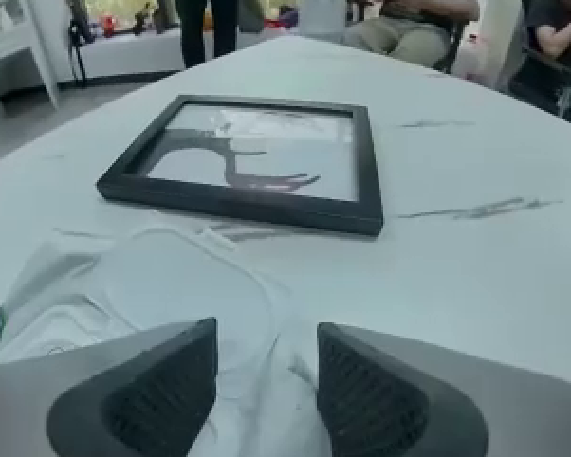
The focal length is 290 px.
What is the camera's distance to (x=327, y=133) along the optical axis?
247 millimetres

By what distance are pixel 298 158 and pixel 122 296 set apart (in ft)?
0.526

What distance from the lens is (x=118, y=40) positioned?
1881 millimetres

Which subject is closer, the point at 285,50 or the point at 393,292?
the point at 393,292

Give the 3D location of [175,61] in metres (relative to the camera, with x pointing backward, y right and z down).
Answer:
(-2.009, -0.913, -1.365)

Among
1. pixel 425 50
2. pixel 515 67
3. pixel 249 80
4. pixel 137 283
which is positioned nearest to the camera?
pixel 137 283

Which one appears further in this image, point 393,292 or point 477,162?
point 477,162

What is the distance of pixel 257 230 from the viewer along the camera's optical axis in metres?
0.187

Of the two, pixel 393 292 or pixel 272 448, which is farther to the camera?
pixel 393 292

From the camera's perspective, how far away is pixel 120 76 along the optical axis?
209.0cm

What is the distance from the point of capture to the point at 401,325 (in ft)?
0.486

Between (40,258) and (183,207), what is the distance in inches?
4.23

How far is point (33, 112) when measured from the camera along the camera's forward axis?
6.100 ft

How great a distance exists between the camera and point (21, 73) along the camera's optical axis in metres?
1.871

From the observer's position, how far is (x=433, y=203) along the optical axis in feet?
0.670

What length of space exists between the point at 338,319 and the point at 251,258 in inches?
2.43

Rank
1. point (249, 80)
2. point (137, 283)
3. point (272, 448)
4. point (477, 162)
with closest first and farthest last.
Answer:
point (272, 448) < point (137, 283) < point (477, 162) < point (249, 80)

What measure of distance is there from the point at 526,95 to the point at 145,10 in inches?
115.00

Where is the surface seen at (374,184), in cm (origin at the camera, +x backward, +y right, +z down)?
(-19.6, 6.3, -3.0)

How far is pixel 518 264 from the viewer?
0.169m

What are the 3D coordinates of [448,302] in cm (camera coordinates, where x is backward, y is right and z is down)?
(-15.5, 9.4, 4.5)

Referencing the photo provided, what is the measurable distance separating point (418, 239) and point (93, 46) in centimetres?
287.8

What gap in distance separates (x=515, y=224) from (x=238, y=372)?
0.219m
